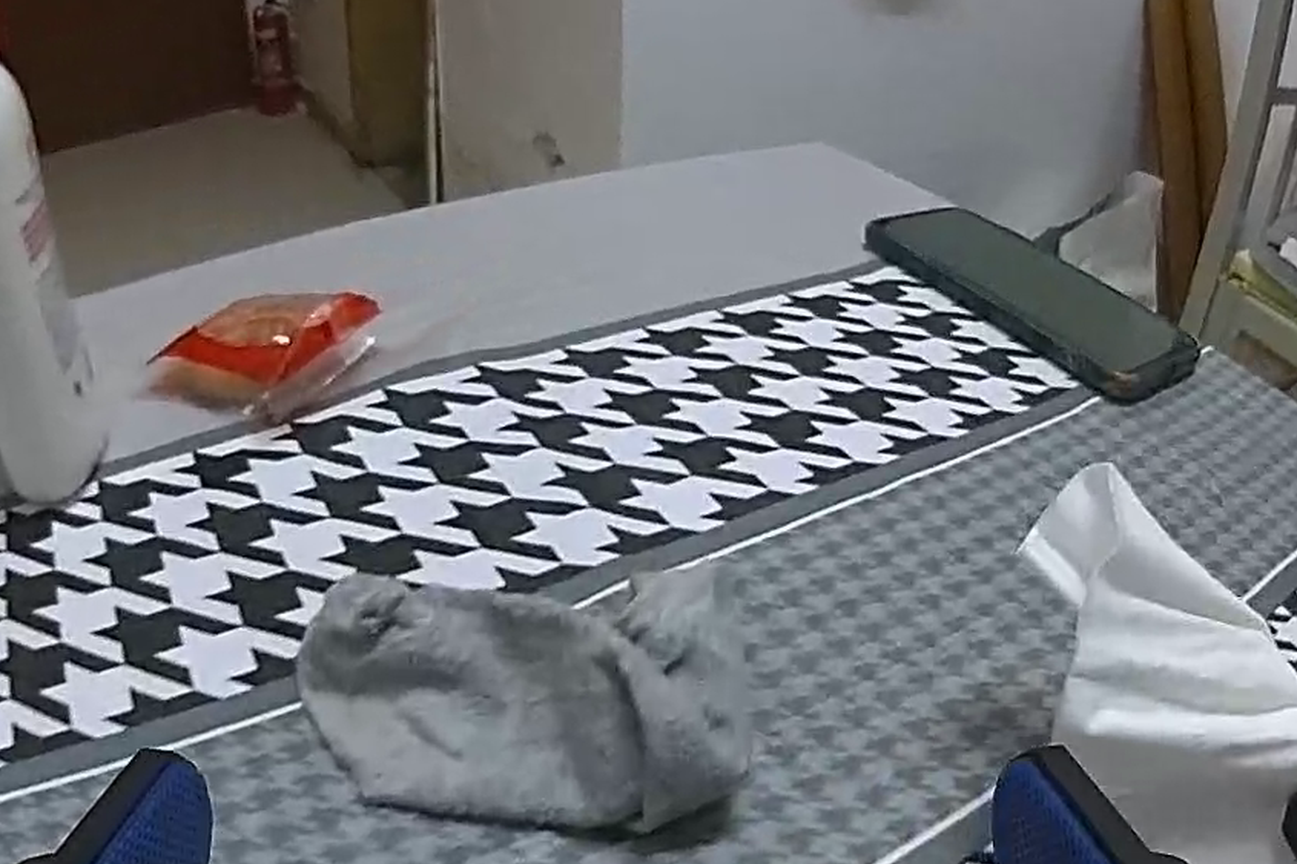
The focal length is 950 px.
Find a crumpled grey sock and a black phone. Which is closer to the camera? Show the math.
Crumpled grey sock: pixel (530, 709), depth ≈ 21.2 cm
Black phone: pixel (1038, 300), depth ≈ 38.3 cm
Depths: 21.2 < 38.3
Answer: crumpled grey sock
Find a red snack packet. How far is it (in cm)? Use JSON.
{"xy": [270, 338], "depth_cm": 32.5}
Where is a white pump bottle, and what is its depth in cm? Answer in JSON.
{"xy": [2, 238], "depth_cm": 23.5}
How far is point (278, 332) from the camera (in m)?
0.328
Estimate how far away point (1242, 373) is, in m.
0.363
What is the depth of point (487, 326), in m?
0.378
